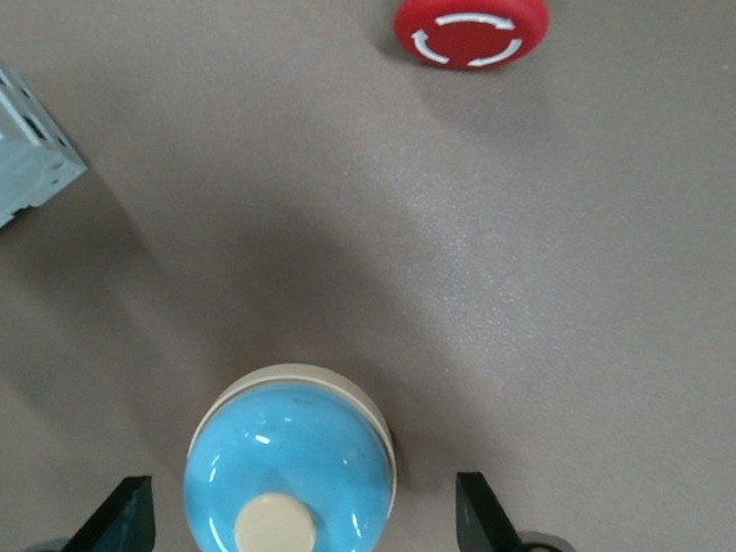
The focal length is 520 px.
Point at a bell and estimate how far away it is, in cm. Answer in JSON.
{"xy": [288, 498], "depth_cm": 12.5}
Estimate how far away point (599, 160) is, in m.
0.151
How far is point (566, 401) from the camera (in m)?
0.158
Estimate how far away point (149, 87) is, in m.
0.152
